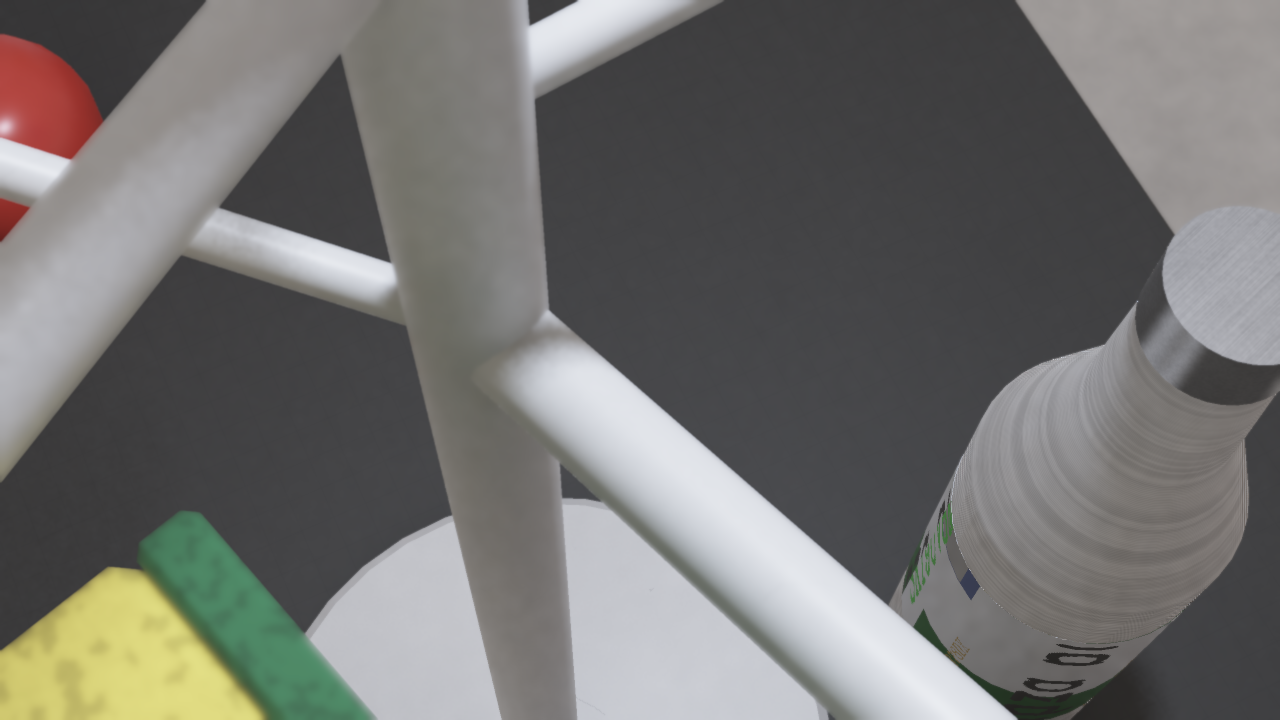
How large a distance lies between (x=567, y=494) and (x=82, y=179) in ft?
1.32

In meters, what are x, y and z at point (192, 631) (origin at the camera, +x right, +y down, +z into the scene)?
(-0.035, 0.021, 0.137)

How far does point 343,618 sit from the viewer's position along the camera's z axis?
0.49 metres

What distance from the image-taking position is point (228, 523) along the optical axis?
51.9cm

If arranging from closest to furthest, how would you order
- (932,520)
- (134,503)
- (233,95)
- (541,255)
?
(233,95)
(541,255)
(932,520)
(134,503)

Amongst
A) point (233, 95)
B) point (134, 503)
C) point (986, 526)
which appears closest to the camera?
point (233, 95)

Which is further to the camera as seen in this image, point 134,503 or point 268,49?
point 134,503

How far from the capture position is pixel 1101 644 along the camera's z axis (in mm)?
390

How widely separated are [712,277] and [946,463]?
0.09m

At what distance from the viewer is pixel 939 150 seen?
57.6 cm

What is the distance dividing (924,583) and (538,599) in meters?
0.16

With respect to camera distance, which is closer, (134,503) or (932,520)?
(932,520)

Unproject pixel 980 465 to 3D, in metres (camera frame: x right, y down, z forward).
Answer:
(0.073, 0.023, 0.378)

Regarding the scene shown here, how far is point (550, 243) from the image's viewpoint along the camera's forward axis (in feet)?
1.83

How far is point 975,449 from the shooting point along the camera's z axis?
382mm

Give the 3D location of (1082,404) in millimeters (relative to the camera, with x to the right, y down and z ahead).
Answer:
(86, 9, 344)

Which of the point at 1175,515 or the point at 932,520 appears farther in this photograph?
the point at 932,520

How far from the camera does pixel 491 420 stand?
23.2cm

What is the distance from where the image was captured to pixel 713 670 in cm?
48.9

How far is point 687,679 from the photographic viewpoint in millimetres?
488

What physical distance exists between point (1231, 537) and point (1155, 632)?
38 mm

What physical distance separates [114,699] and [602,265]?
0.43 m
